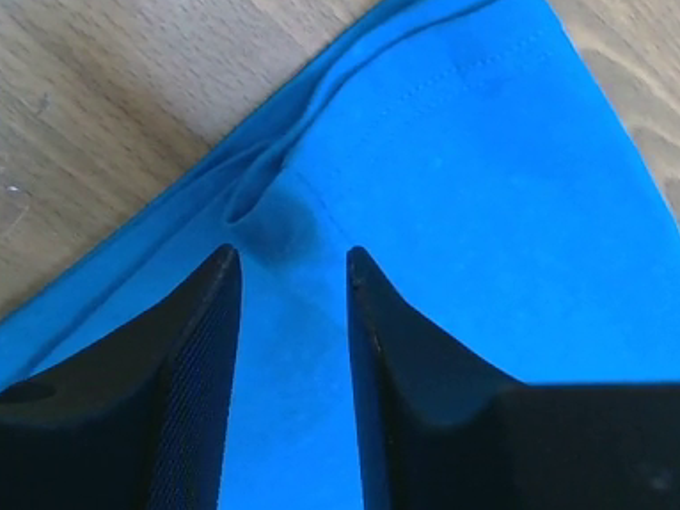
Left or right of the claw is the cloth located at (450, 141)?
Right.
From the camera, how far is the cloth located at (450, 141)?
~18.6 cm.
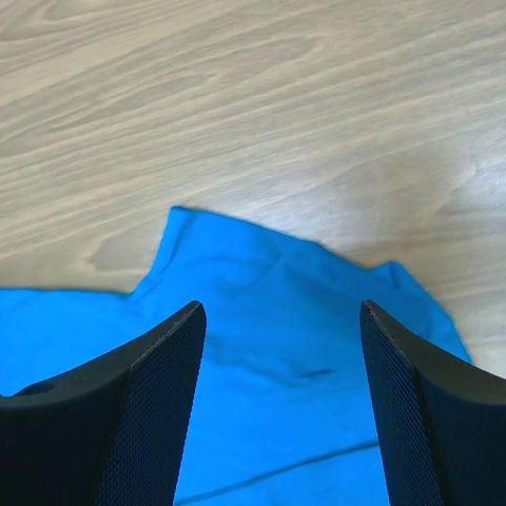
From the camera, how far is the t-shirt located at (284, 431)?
~27.0 cm.
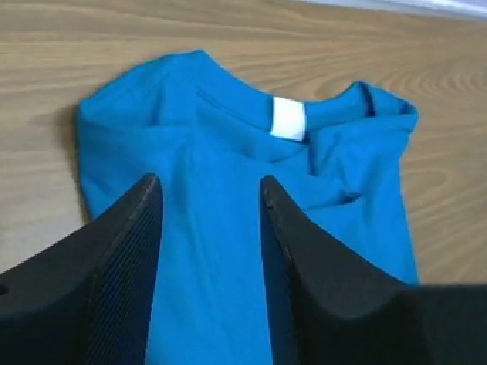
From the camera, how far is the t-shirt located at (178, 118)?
~27.5 cm.
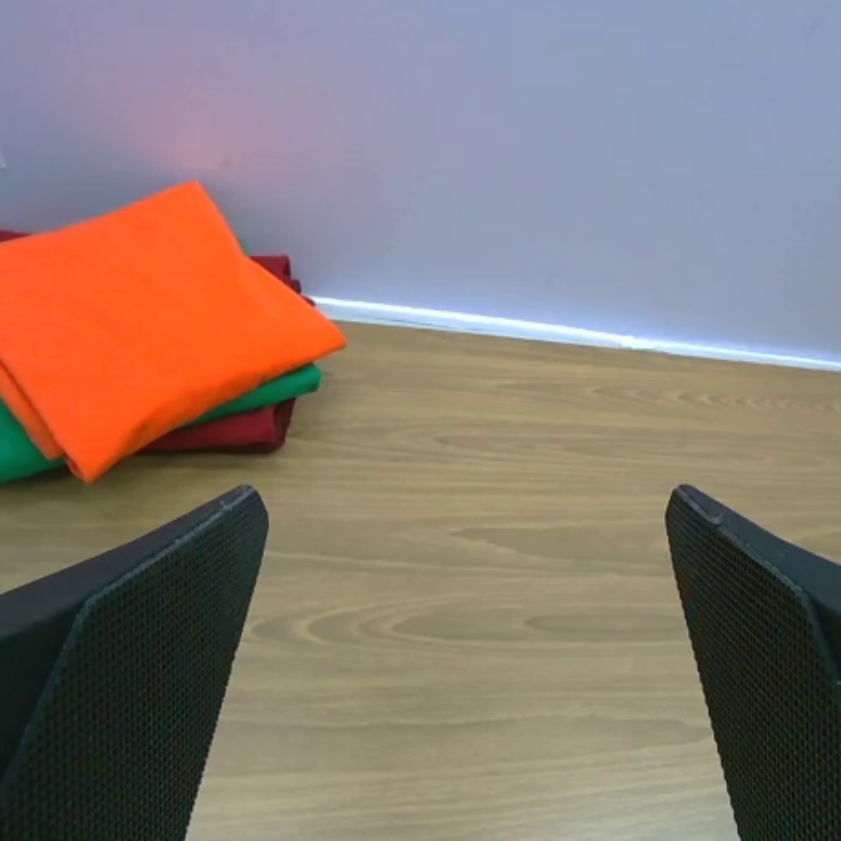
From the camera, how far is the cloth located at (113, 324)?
~48.4 cm.
